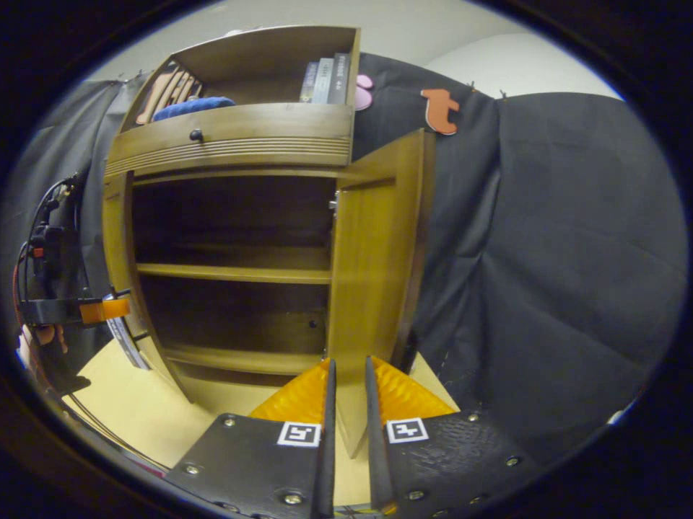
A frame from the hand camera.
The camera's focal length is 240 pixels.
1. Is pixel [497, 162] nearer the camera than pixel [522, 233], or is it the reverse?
pixel [522, 233]
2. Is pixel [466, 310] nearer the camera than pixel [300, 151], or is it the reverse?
pixel [300, 151]
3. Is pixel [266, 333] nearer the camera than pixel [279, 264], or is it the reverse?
pixel [279, 264]
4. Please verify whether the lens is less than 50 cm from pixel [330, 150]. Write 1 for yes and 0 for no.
1
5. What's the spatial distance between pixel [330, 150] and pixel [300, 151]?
4 cm
